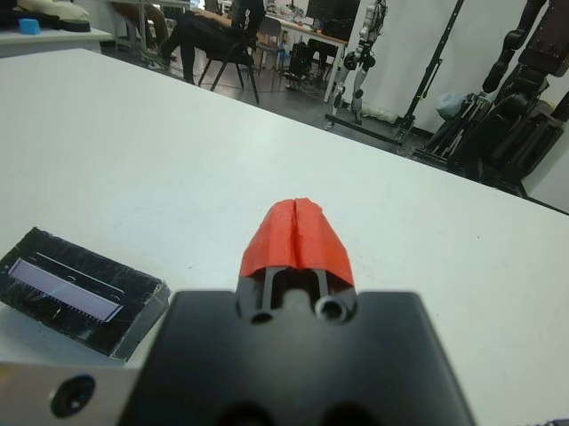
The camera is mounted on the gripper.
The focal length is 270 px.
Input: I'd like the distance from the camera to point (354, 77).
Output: 309.6 cm
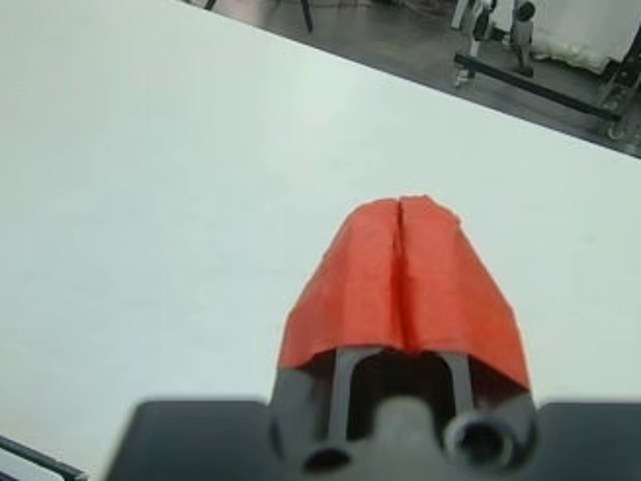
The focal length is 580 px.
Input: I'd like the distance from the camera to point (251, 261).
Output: 35.4 cm
